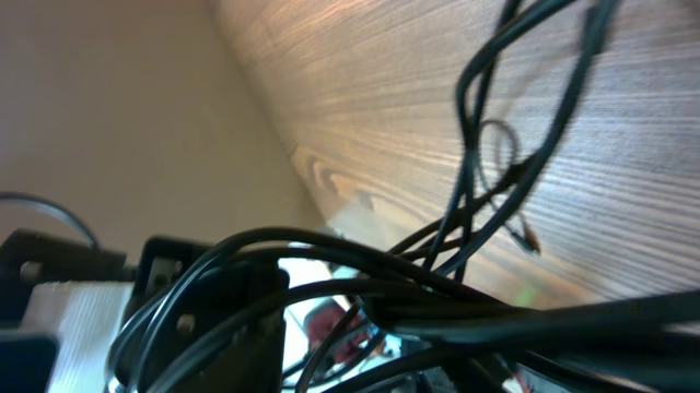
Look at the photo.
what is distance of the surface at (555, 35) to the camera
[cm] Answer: 17.9
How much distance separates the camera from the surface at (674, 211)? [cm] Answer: 18.0
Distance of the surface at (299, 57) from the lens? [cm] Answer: 44.9
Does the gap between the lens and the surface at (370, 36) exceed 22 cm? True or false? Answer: true
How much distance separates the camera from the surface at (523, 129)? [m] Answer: 0.229
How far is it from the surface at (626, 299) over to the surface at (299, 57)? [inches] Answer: 16.2
